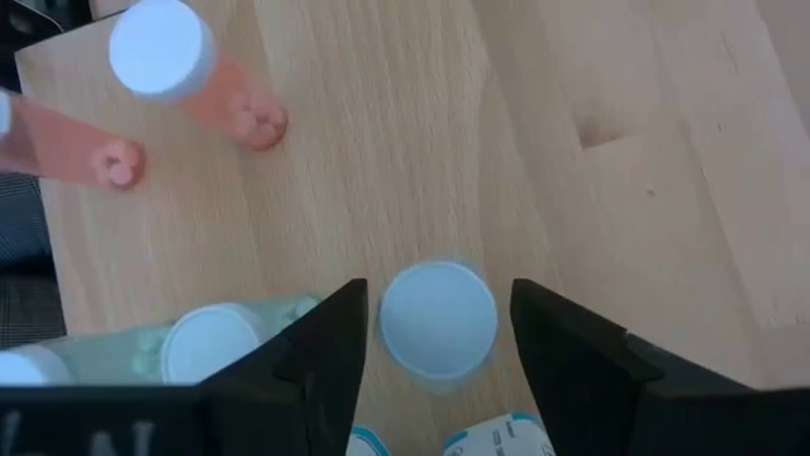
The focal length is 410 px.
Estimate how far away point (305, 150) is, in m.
0.164
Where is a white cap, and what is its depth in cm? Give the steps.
Position in the image: (161, 38)
Edges: (109, 50), (215, 50)
Apparent size = 215 − 109 = 106 px
Actual size ≈ 2.7 cm
Distance = focal length × actual size / apparent size = 410 × 2.7 / 106 = 10.4 cm
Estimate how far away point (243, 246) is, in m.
0.163
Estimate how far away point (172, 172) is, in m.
0.168
